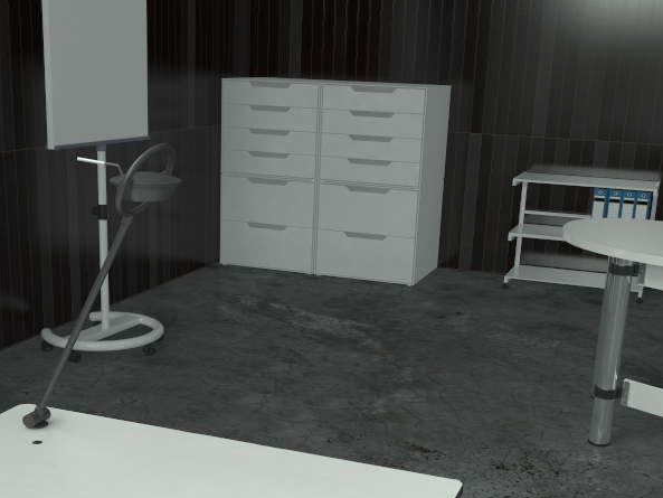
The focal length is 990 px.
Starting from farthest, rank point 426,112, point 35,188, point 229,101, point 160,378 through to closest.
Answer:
point 229,101, point 426,112, point 35,188, point 160,378

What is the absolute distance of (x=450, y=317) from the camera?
527cm

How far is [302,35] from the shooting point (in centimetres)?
652

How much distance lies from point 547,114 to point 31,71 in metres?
3.11

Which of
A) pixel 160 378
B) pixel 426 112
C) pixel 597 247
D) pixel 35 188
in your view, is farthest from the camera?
pixel 426 112

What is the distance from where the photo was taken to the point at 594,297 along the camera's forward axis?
5843 millimetres

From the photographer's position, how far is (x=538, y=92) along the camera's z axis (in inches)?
239

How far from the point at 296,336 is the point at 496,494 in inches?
72.5

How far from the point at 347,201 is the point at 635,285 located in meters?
1.76

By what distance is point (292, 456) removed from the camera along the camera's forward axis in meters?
1.75

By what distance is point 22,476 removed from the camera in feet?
5.34

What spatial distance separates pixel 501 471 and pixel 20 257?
7.88 ft

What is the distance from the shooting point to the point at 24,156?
443 centimetres

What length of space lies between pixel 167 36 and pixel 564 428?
3.13m

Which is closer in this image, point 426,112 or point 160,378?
point 160,378

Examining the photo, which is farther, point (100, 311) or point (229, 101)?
point (229, 101)

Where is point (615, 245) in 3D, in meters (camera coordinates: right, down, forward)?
(0.97, -0.01, 3.40)

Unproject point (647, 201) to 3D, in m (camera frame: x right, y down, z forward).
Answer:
(1.79, -0.26, 5.65)

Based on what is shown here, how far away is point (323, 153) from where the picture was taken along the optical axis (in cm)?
598

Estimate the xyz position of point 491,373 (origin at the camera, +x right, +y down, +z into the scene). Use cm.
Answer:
(70, 55, 436)

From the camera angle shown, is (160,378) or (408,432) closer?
(408,432)

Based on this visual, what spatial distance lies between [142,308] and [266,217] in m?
1.24

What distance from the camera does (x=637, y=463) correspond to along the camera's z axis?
3.43 m
